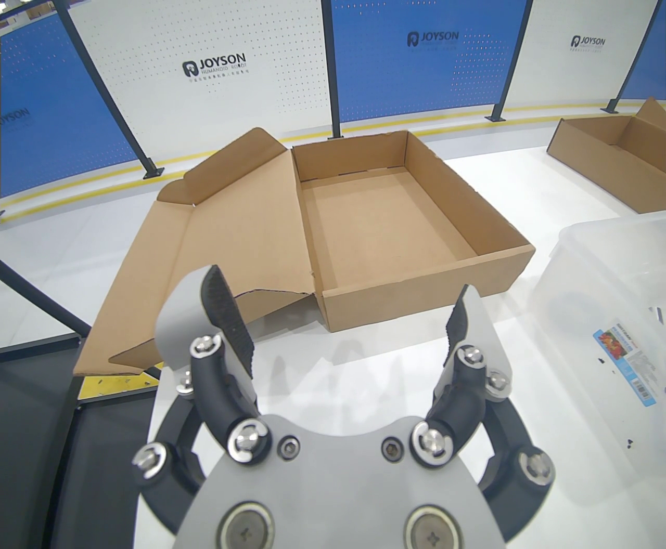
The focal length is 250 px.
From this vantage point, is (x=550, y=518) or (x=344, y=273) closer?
(x=550, y=518)

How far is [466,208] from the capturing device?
31.9cm

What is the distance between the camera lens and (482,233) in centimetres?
30.1

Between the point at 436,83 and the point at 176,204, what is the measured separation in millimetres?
2097

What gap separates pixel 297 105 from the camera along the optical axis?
163.8cm

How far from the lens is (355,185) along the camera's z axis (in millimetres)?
452

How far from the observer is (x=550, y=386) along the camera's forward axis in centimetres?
21.1

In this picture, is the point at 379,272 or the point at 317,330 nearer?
the point at 317,330

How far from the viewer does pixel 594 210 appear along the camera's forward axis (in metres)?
0.349

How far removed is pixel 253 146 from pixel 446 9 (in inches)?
77.34

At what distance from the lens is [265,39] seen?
1345mm

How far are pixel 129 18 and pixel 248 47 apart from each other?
1.984 ft

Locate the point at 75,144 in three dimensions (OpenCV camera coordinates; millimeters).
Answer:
(-1571, -800, 1399)

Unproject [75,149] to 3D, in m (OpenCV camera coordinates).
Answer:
(-1.590, -0.779, 1.416)

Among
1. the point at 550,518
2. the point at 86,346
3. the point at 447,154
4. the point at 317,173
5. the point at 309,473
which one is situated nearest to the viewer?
the point at 309,473

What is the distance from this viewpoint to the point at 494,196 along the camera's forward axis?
1.294 feet

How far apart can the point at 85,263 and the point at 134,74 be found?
3.536 ft

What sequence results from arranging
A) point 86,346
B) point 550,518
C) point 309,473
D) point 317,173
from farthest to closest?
1. point 317,173
2. point 86,346
3. point 550,518
4. point 309,473

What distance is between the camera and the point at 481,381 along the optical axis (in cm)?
7.5

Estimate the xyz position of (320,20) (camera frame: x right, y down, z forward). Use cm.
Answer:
(-6.6, -146.8, 134.1)

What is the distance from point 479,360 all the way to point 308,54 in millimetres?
1949

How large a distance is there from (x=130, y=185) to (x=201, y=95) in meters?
0.760

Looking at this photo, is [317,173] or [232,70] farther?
[232,70]
